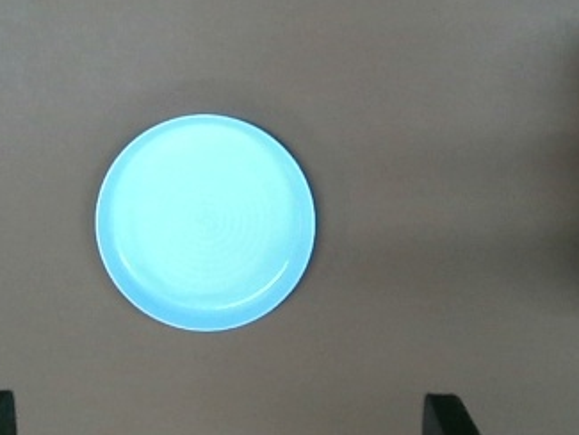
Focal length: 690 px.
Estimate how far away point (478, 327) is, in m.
0.612
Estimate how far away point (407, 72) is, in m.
0.589
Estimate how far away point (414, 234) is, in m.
0.603
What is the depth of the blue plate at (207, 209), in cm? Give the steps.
Physical size ≈ 18.5 cm
Edge pixels: (97, 222), (314, 222)
Apparent size = 314 − 97 = 217 px
Distance = focal length × physical size ÷ apparent size = 690 × 18.5 ÷ 217 = 58.8 cm
